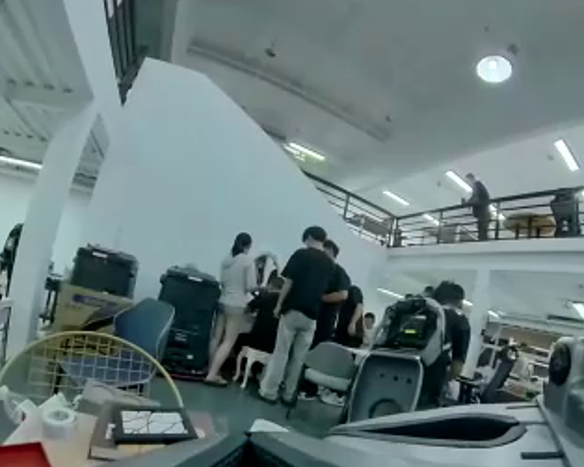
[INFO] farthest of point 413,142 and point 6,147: point 413,142
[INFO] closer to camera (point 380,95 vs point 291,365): point 291,365
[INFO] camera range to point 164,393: 1.88 m
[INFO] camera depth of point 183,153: 3.18 m
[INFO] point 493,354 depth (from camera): 3.84 m
